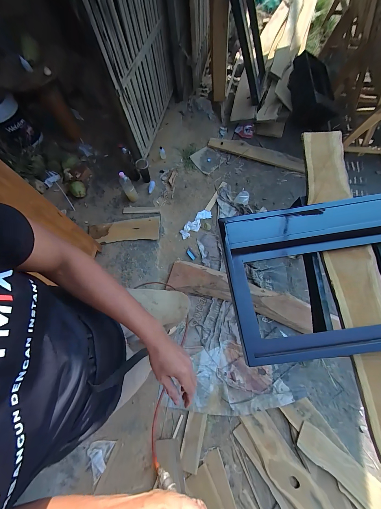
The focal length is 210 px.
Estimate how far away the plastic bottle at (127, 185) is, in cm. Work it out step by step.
Edge pixels: (119, 172), (135, 201)
Actual span ≈ 24.4 cm
Span in pixels = sqrt((135 - 119)^2 + (201 - 172)^2) = 33 px
Depth = focal length * actual span / span in pixels = 210 * 24.4 / 33 = 155.3 cm
